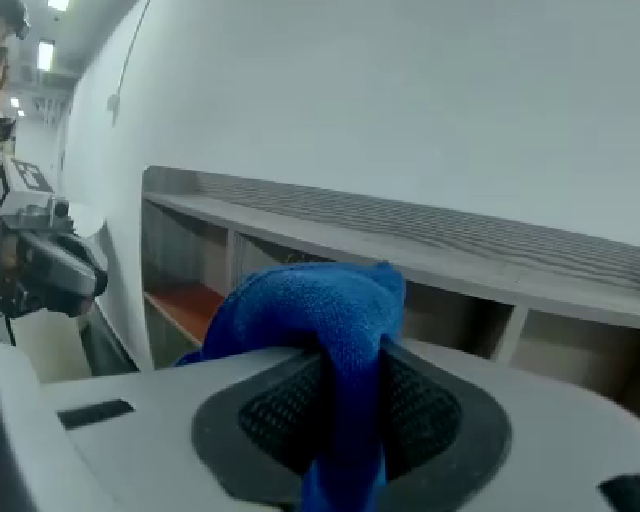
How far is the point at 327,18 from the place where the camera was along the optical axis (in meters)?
0.32

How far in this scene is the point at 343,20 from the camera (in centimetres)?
30.2

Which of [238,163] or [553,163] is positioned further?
[238,163]

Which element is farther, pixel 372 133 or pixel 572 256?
pixel 372 133

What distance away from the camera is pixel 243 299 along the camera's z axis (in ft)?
0.37

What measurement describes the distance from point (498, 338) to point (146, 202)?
60.7 cm

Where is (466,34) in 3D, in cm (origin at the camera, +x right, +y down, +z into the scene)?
(19.1, -30.2, 21.2)

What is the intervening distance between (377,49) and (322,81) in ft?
0.34

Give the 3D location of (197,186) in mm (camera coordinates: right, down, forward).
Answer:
(-287, -153, 534)

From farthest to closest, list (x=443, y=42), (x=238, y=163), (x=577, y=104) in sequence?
(x=238, y=163), (x=443, y=42), (x=577, y=104)

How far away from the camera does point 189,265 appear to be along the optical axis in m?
0.59

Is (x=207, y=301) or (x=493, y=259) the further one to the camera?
(x=207, y=301)

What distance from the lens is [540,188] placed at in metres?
0.21

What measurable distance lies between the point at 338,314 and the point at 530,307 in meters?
0.15

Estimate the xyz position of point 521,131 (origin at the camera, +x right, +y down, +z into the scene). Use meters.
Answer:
(0.241, -0.147, 0.208)

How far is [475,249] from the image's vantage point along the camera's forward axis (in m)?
0.26

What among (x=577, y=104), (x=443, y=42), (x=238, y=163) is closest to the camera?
(x=577, y=104)

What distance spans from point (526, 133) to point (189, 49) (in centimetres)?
88.9

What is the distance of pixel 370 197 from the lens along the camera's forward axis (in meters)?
0.32

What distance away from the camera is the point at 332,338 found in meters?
0.10

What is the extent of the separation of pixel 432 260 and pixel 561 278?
0.16 meters

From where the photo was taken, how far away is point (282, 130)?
1.300ft

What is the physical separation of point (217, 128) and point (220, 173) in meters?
0.11
